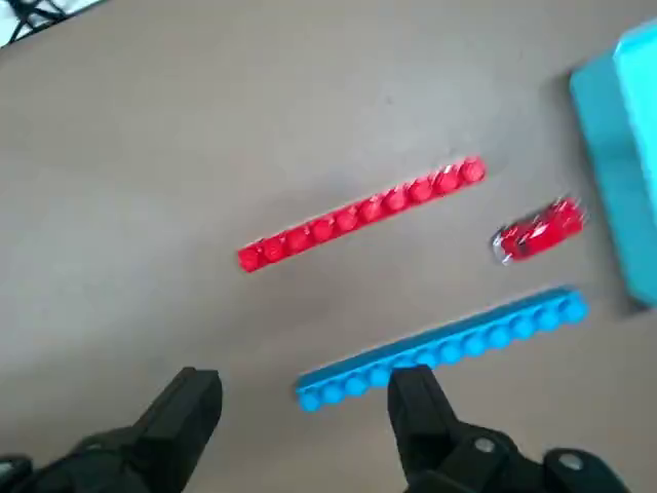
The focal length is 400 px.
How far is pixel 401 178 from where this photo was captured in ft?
1.663

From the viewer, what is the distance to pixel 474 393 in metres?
0.555

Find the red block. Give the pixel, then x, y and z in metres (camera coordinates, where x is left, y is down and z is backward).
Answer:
(359, 215), at (-0.033, -0.042, -0.471)

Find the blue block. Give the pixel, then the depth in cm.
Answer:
[441,344], 50.3 cm

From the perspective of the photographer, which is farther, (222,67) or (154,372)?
(154,372)

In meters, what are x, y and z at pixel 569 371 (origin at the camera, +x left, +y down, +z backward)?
(-0.328, 0.166, -0.544)

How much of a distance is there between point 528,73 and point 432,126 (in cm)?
12.9

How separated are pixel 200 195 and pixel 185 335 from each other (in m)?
0.198

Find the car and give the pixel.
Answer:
(539, 231)

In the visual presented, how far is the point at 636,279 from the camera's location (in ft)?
1.582

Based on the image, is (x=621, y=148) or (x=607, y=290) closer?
(x=621, y=148)

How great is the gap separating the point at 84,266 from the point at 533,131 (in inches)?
24.38

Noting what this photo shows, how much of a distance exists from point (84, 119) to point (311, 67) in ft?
0.990

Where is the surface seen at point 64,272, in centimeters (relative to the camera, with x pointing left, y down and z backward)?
(37.3, 3.1, -54.9)

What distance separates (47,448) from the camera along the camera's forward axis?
1.968ft

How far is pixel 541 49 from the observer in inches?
18.61

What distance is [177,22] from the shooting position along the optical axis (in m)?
0.484

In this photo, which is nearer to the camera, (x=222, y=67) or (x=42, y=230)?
(x=222, y=67)

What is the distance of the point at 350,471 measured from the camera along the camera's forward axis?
1.923ft

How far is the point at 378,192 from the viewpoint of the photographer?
1.677 ft
